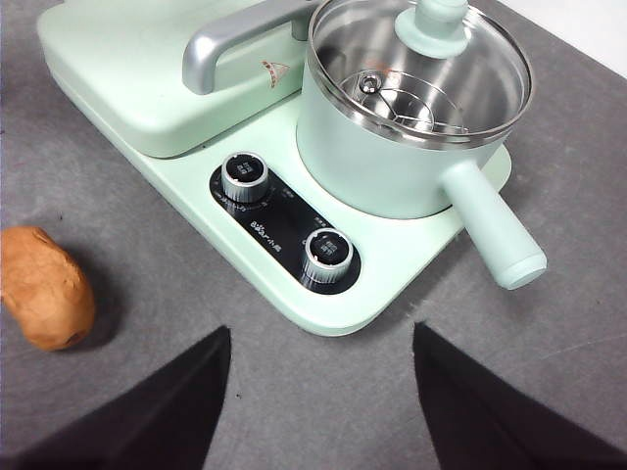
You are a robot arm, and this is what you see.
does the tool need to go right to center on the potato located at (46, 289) no
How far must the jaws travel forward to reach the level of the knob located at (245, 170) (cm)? roughly 20.7cm
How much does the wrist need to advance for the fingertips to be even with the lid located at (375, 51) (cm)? roughly 28.6cm
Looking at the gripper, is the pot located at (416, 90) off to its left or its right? right
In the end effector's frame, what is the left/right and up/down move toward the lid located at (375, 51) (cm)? 4.4cm to the right, 8.0cm up
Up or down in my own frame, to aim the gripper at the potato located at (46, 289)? down
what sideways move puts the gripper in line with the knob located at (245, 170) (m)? 0.055m to the left
